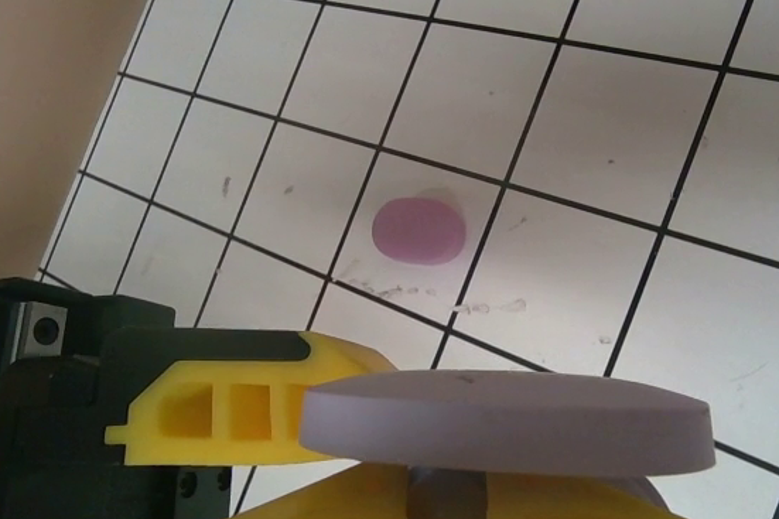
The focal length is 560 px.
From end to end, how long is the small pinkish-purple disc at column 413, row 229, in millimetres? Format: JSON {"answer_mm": 60}
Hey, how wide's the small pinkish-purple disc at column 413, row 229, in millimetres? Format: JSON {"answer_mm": 41}
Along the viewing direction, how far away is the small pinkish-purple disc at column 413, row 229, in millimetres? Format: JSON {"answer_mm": 350}
